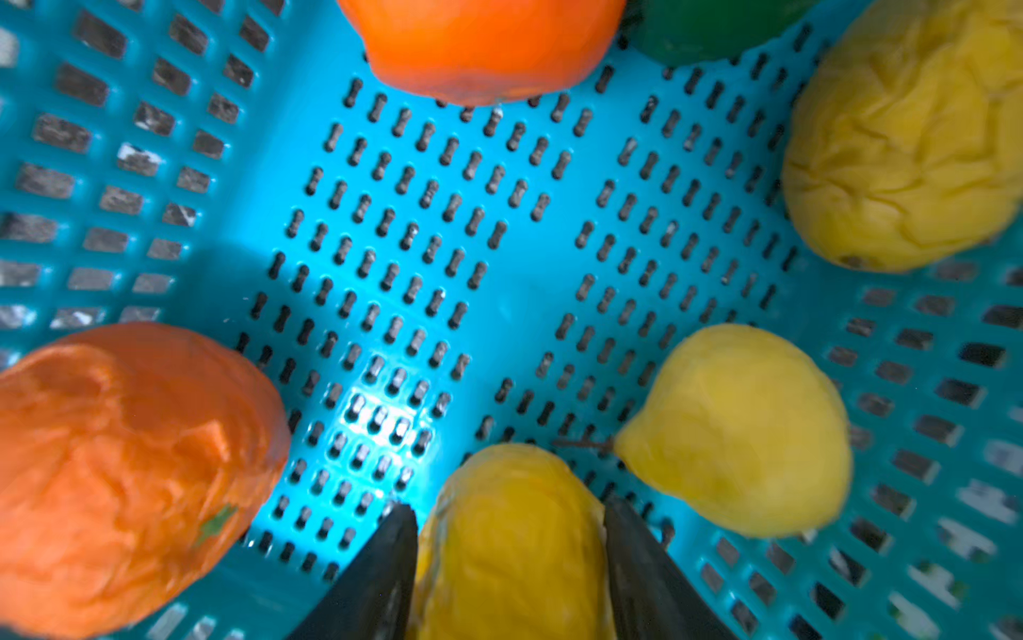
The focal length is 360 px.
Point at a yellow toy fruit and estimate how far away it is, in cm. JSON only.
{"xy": [737, 441], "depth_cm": 8.6}
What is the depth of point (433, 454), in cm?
13.4
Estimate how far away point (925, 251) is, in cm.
9.0
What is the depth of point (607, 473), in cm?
13.8
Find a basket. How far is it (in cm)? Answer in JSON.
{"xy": [460, 272], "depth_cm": 12.7}
